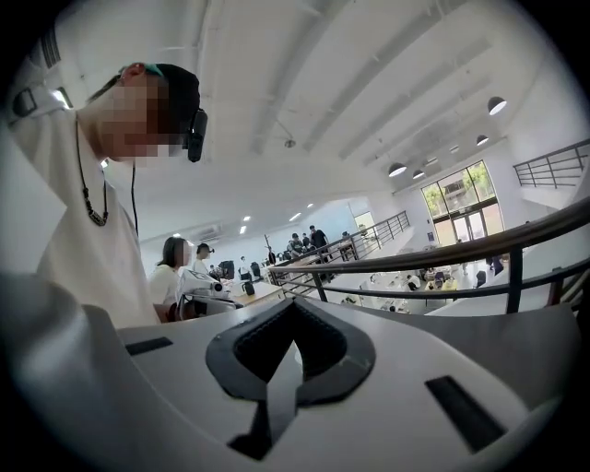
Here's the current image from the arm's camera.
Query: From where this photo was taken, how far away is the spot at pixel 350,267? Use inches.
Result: 34.1
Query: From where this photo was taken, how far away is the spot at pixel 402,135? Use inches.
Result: 101.5
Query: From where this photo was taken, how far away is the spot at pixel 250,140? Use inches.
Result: 88.6
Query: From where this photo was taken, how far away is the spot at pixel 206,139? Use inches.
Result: 70.9
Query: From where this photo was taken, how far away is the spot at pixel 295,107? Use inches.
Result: 72.9
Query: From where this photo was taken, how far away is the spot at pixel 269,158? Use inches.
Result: 111.2
